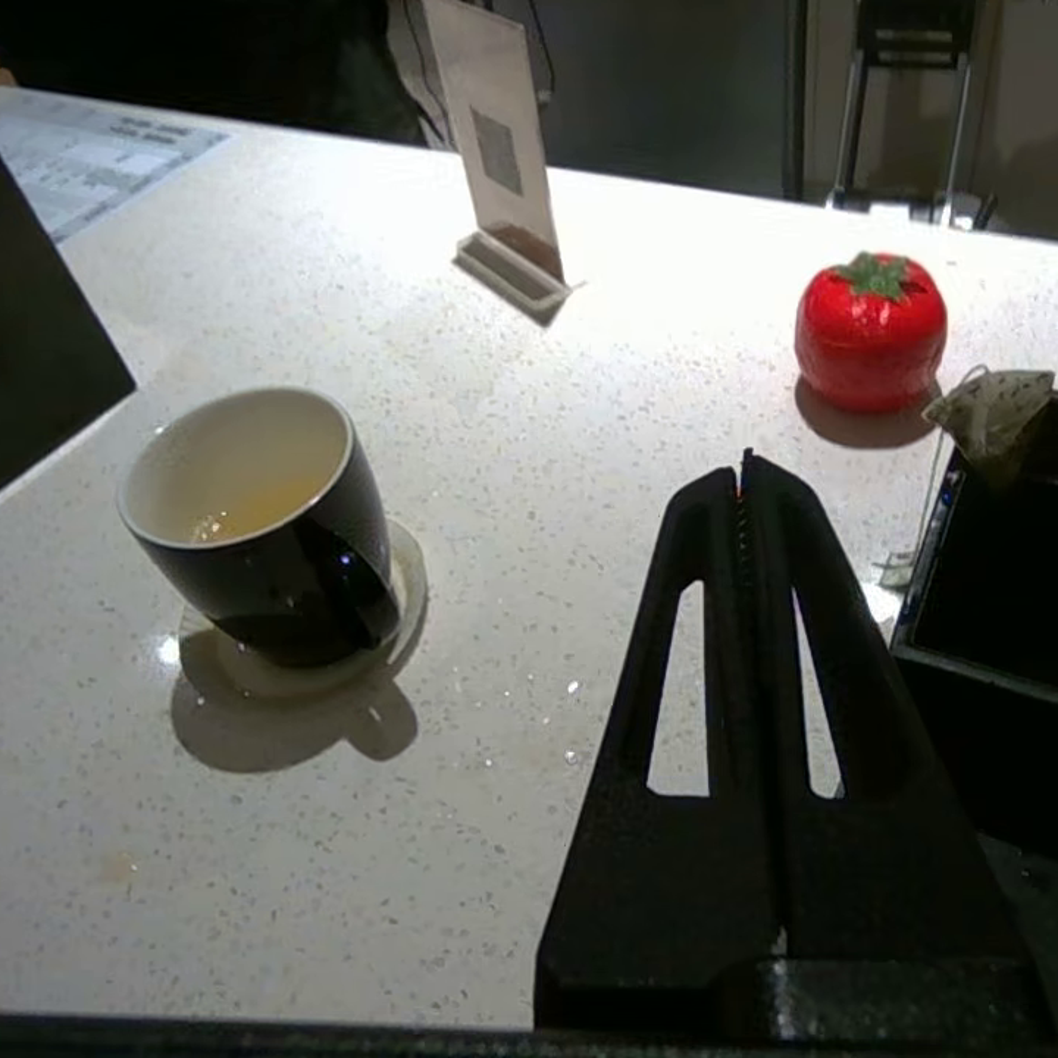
**Question:** If you cut the picture in two and binned the half without the cup, which half, left or right, did you bin?
**Answer:** Right.

**Question:** Would a positive result for the width of the tea bag seen at 995,412 minus the width of the cup indicate a calculation mistake?
**Answer:** Yes.

**Question:** Held at the same distance in front of a wrist camera, which would block more of the view, the cup or the tea bag seen at 995,412?
**Answer:** The cup.

**Question:** Would rotating the camera to the right push the cup further from the centre of view?
**Answer:** Yes.

